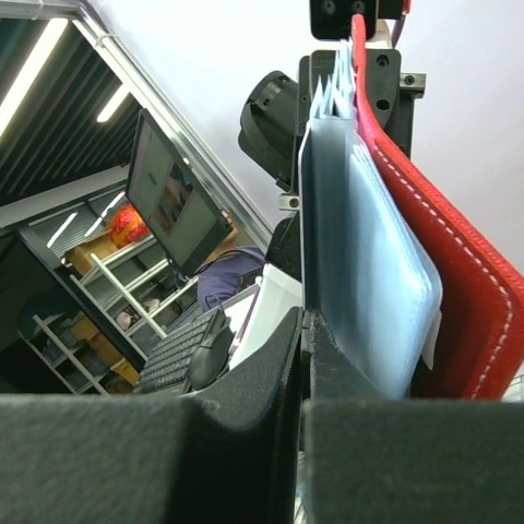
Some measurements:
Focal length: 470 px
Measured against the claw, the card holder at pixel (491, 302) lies right.
